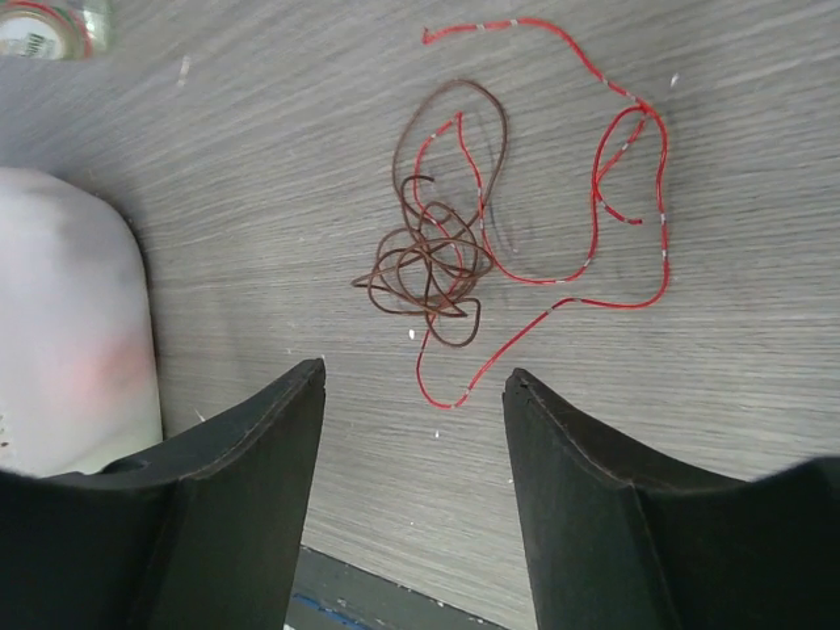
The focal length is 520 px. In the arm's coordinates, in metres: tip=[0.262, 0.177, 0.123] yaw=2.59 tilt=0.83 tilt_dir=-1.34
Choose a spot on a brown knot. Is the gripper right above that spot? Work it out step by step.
Brown knot: at (433, 263)
Spot straight below the gripper: (562, 294)
Gap right in the picture ~ -0.070 m
Gap up in the picture ~ 0.005 m
Picture right, in the arm's axes = (cos(yaw), sin(yaw)) = (cos(2.59), sin(2.59)) = (-0.852, 0.524)
Picture up, in the arm's axes = (-sin(yaw), cos(yaw)) = (-0.524, -0.852)
Move = gap right * picture right + gap up * picture up = -0.070 * (-0.852, 0.524) + 0.005 * (-0.524, -0.852) = (0.057, -0.041) m
Goal = tip + move = (0.262, 0.177) + (0.057, -0.041) = (0.319, 0.136) m
Distance to move = sqrt(0.057**2 + (-0.041)**2) = 0.070 m
Lined up (within 0.02 m)? 0.070 >= 0.02, so no
